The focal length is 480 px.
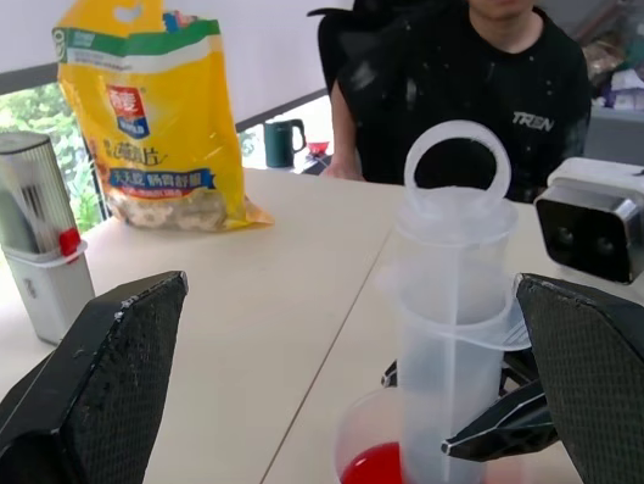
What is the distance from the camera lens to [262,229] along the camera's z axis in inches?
24.84

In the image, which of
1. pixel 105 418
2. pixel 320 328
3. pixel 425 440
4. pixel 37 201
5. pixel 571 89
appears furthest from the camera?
pixel 571 89

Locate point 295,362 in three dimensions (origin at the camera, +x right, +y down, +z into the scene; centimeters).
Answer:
(-2.4, 10.6, 41.8)

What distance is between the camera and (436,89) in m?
0.996

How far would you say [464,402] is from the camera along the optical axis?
0.551 feet

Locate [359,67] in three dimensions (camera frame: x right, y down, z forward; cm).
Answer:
(8.2, -38.2, 106.5)

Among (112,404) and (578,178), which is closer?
(112,404)

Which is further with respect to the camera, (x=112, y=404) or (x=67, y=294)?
(x=67, y=294)

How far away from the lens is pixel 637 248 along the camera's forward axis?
197 mm

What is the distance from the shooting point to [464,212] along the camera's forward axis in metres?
0.156

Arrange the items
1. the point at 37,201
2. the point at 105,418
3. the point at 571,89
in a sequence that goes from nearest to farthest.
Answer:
the point at 105,418, the point at 37,201, the point at 571,89

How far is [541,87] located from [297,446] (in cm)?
89.1

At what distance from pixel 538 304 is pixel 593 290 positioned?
0.034ft

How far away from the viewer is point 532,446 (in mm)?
173

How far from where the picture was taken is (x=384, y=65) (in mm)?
1023

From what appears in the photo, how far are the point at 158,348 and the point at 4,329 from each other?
457 millimetres

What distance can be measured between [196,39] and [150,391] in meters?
0.509

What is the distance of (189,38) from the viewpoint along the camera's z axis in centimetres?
50.8

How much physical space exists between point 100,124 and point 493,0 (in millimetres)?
727

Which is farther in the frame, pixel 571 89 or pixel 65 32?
pixel 571 89

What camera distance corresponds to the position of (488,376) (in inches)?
6.60

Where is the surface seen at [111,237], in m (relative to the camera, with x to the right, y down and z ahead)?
(-0.270, -0.006, 0.604)

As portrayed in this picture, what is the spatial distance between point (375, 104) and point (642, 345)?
41.08 inches
